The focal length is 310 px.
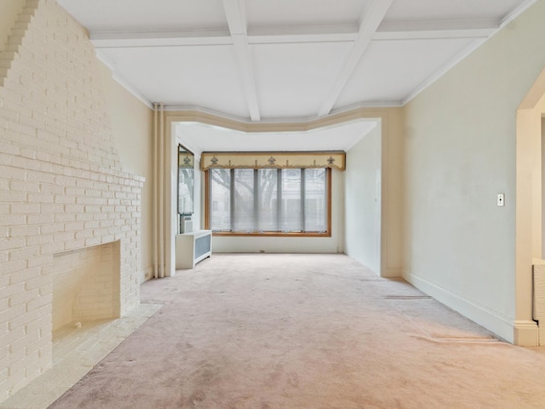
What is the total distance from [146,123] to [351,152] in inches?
172

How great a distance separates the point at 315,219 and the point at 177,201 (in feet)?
12.1

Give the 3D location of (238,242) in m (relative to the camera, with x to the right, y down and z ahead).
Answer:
(-0.83, 0.94, 7.54)

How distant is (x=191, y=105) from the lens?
15.3ft

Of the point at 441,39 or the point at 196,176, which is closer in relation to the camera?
the point at 441,39

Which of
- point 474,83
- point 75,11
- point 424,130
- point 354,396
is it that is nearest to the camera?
point 354,396

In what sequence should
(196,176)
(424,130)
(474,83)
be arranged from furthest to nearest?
(196,176) → (424,130) → (474,83)

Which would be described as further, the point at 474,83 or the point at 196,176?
the point at 196,176

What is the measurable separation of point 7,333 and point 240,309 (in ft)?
6.36

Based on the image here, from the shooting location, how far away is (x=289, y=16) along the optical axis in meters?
2.55

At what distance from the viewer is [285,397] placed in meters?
1.75

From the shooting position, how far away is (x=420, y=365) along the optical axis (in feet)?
6.92

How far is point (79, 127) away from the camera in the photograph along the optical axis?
243 cm

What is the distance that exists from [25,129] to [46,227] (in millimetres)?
624

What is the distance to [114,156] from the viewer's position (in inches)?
113

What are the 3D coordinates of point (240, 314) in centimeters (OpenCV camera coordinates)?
(-32, 109, 305)

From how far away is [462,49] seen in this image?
3.04 m

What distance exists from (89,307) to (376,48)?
3681 millimetres

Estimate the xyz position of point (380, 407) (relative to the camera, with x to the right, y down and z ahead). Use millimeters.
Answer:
(581, 1092, 1670)

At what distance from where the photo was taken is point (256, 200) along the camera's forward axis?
768 cm

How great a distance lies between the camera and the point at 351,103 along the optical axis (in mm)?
4663

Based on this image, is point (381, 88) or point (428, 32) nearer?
point (428, 32)

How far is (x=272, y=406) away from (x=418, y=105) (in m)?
3.90
